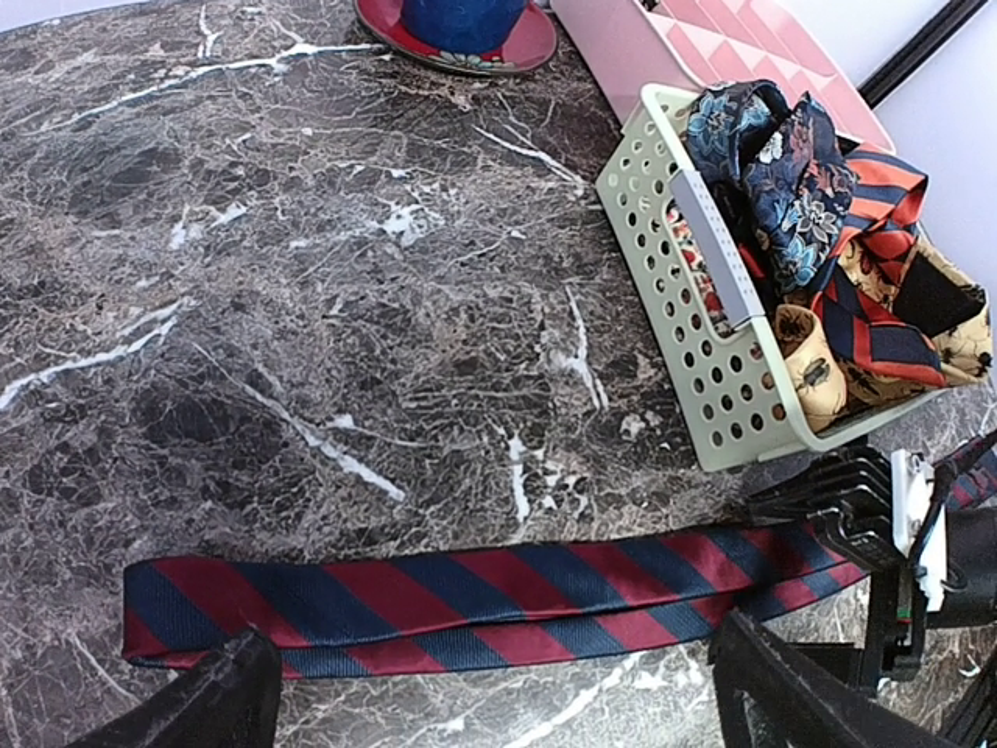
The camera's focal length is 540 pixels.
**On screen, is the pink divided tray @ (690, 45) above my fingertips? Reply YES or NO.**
YES.

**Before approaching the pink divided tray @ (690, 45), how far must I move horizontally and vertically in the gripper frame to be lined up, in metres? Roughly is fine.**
In the gripper's own frame, pointing the fingers straight at the pink divided tray @ (690, 45) calls for a shift of 0.16m to the right and 0.18m up.

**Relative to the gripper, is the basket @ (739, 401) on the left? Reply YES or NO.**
NO

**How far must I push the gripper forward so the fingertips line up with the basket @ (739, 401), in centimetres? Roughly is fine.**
Looks like 15cm.

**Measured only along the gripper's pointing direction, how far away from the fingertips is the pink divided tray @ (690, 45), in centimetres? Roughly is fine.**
Approximately 36cm.

